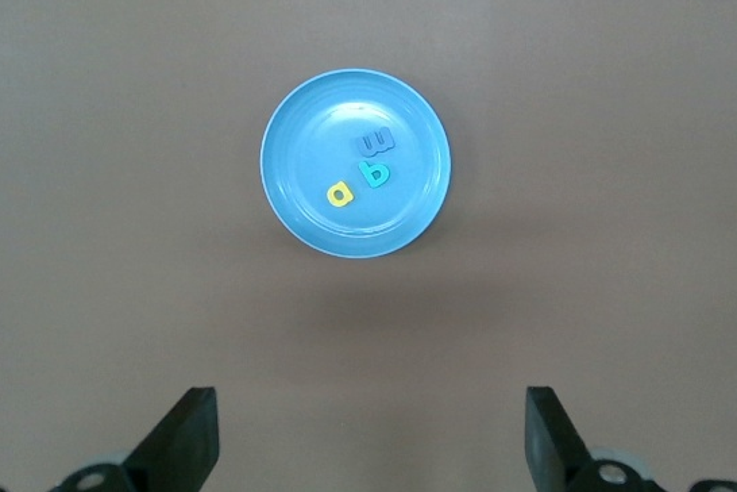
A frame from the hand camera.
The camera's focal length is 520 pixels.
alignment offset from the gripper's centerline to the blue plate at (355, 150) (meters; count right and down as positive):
(-0.044, -0.080)
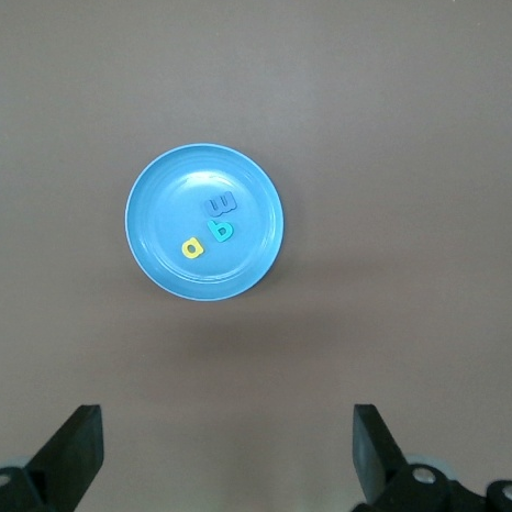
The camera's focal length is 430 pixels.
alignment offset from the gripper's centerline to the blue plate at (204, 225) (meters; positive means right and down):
(-0.056, -0.063)
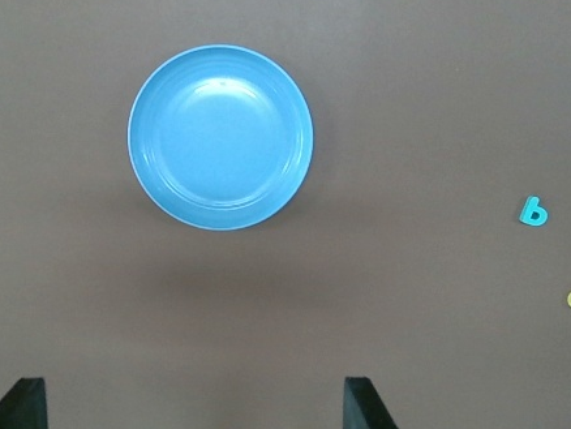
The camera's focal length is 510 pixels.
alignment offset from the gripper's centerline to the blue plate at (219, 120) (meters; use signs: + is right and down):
(0.000, -0.111)
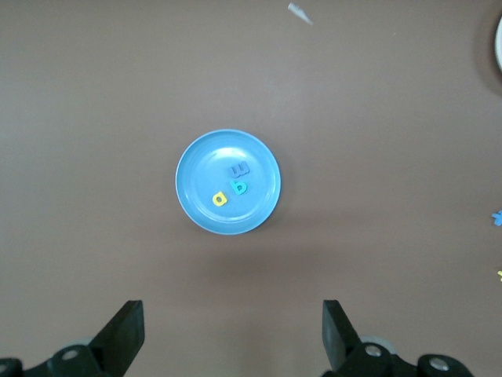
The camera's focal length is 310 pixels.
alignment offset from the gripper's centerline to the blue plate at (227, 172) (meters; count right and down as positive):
(-0.039, -0.062)
